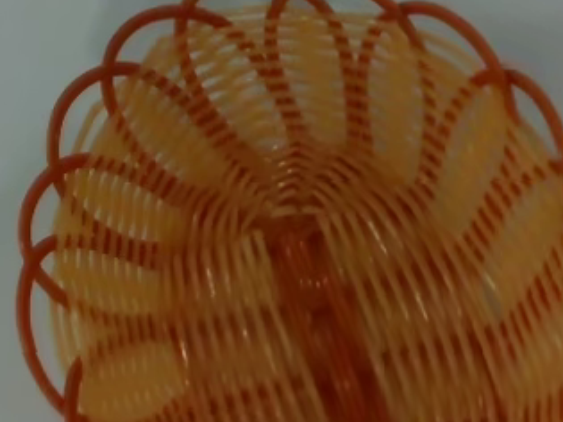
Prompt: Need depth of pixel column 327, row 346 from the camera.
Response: 273 millimeters

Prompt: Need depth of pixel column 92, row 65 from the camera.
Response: 357 millimeters

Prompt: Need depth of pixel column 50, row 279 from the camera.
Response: 261 millimeters

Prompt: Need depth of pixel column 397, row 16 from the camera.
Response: 283 millimeters

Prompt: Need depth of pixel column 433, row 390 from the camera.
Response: 265 millimeters

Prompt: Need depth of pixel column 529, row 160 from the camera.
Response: 260 millimeters

